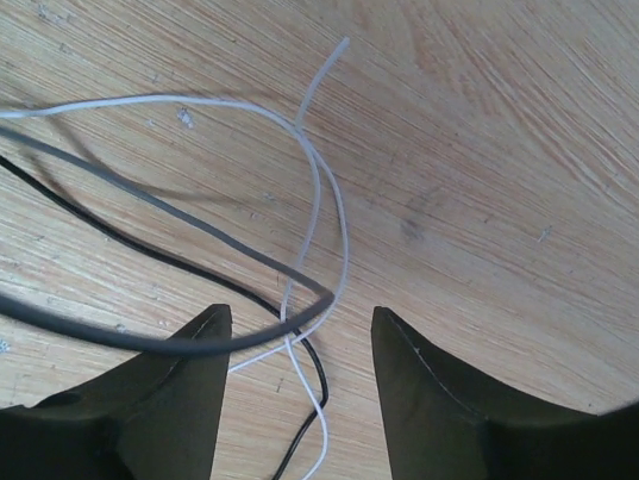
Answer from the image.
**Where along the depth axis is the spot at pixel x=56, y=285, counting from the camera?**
Somewhere near 16.4 cm.

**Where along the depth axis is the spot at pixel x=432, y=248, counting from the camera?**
Somewhere near 21.0 cm.

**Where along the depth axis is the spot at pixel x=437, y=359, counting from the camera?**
Somewhere near 9.7 cm.

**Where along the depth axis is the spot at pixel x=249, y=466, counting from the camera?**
Somewhere near 21.9 cm.

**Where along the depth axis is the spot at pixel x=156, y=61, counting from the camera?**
Somewhere near 15.1 cm.

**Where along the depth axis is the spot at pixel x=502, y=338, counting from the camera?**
Somewhere near 24.4 cm.

